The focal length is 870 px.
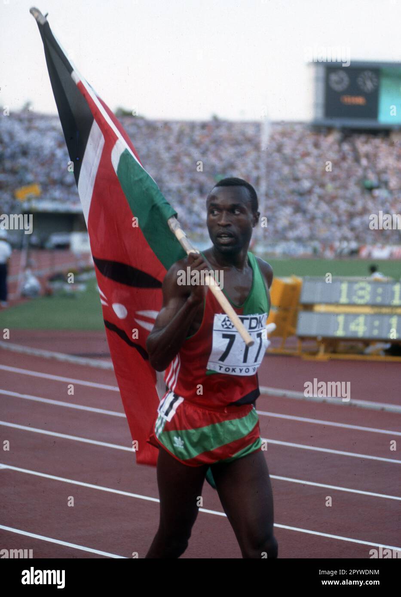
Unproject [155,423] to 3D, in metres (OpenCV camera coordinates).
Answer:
(-0.23, 0.64, 4.46)

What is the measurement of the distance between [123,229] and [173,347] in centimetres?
130

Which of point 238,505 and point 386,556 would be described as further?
point 386,556

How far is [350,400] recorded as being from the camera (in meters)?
10.8

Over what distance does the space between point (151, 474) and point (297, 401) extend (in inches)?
152

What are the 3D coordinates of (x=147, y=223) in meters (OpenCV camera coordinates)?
(-0.28, -0.39, 4.52)

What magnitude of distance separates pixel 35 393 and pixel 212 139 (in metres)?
48.3

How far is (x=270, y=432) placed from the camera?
29.3 ft

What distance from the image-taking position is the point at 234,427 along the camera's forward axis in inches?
153

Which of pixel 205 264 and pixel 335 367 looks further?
pixel 335 367

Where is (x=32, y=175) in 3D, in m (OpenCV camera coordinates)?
(-10.06, -7.42, 52.06)

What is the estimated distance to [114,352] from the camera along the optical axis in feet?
15.8

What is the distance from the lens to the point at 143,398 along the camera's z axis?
4.75m

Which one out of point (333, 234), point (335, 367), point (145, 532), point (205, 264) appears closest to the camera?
point (205, 264)

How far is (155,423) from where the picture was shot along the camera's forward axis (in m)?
4.38

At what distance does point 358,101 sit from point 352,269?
24536 millimetres

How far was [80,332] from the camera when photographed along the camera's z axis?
17.3 meters

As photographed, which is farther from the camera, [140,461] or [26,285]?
[26,285]

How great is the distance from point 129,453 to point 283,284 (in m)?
7.01

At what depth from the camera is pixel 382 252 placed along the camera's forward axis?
51.7 m

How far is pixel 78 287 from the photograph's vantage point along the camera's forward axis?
27.0 metres

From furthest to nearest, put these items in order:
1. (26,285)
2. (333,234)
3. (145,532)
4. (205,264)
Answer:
(333,234) > (26,285) > (145,532) > (205,264)
